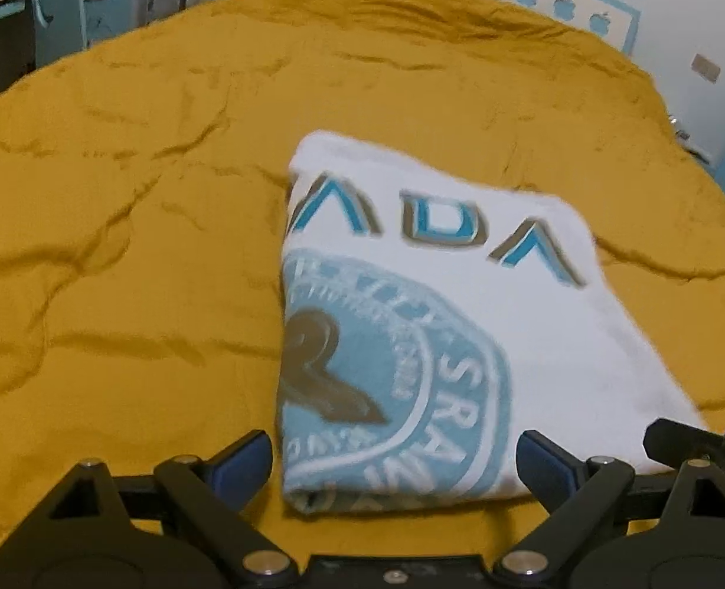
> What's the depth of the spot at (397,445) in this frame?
15.3 cm
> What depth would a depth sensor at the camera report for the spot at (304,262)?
23.5 cm
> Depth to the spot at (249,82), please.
57.5 cm
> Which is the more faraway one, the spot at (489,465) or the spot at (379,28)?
the spot at (379,28)
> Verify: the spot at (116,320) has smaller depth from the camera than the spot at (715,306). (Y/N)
Y
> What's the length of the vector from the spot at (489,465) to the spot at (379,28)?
137.5 cm
